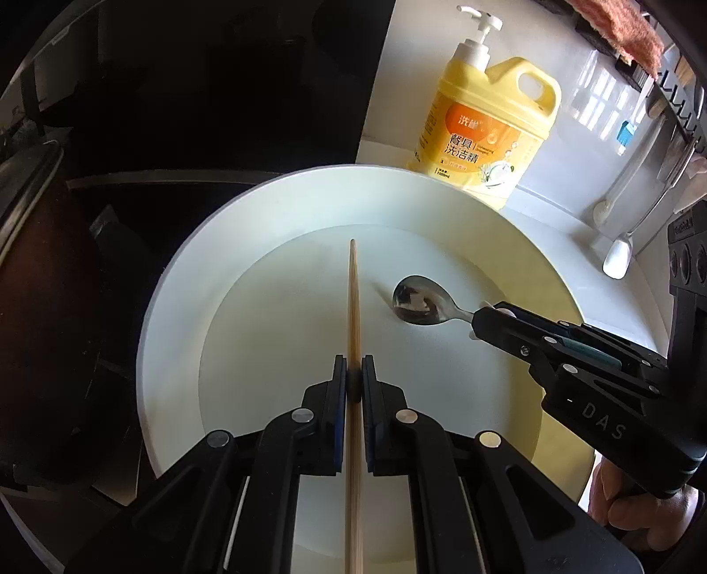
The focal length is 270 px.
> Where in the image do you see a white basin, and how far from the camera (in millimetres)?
(186, 283), 129 mm
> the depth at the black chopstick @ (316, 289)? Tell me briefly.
I'd need a view that shows the black chopstick, and this one doesn't.
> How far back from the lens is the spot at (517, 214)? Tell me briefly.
The spot at (517, 214) appears at a camera distance of 366 mm.
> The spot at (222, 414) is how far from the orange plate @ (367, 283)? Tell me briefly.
I can't spot any orange plate.
